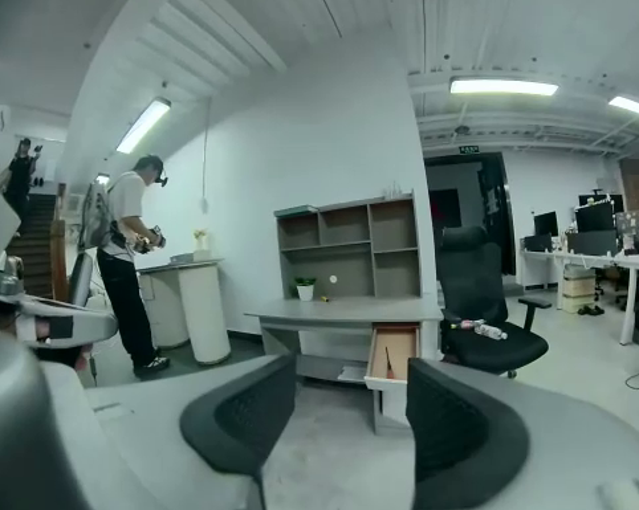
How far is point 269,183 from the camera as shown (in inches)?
59.61

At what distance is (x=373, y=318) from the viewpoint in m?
0.78

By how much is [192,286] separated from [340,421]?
4.280 ft

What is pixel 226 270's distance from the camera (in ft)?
5.82

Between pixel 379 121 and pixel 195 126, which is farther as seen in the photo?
pixel 195 126

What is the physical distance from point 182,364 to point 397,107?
2.38m

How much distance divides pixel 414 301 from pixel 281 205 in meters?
1.11

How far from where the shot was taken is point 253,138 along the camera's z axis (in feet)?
5.18

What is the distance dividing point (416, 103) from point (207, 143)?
244.7 centimetres

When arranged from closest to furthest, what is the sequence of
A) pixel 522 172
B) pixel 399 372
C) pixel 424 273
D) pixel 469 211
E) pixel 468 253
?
1. pixel 399 372
2. pixel 424 273
3. pixel 468 253
4. pixel 522 172
5. pixel 469 211

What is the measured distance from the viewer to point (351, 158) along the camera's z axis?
122.8cm

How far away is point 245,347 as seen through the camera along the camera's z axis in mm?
1586

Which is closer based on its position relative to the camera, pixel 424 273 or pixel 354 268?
pixel 424 273

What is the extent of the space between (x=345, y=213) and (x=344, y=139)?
1.684 feet

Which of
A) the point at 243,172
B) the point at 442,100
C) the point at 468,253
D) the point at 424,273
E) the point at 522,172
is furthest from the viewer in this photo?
the point at 522,172

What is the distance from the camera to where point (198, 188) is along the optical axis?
1.93 m

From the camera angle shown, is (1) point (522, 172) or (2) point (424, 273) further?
(1) point (522, 172)

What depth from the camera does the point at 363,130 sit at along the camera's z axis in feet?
3.88

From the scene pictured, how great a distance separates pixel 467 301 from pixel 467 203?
3244mm

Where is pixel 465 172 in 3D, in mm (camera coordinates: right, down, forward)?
(2901, -1714, 3252)

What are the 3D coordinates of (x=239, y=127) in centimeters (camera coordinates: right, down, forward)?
(-76.3, -115.9, 165.7)

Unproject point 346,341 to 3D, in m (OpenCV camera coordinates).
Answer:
(0.175, 0.589, 1.291)

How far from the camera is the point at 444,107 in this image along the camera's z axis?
76.72 inches
